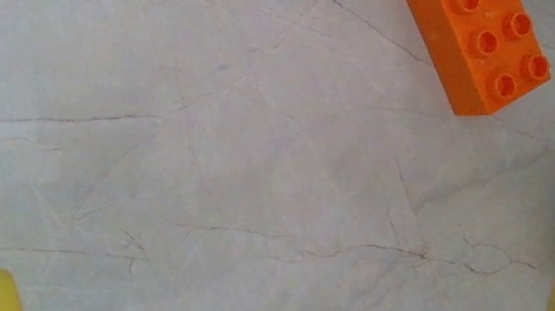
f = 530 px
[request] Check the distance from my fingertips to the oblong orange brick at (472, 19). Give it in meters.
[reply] 0.126
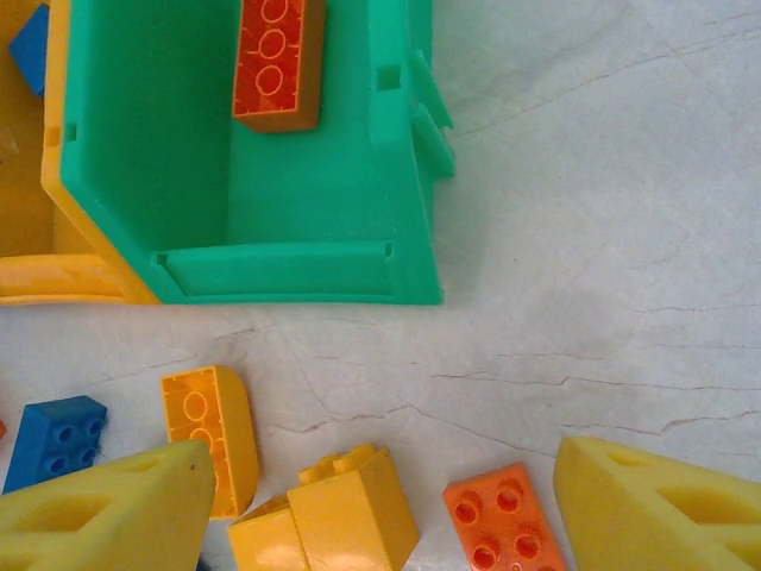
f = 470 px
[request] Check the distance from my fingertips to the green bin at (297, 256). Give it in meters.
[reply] 0.088
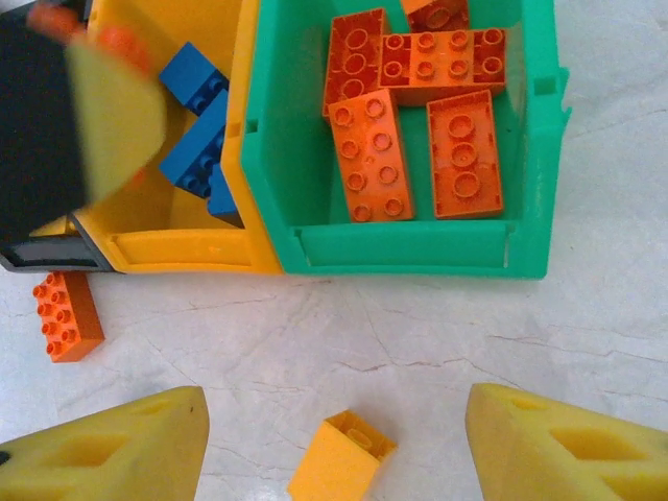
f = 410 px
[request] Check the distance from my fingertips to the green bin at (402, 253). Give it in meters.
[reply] 0.101
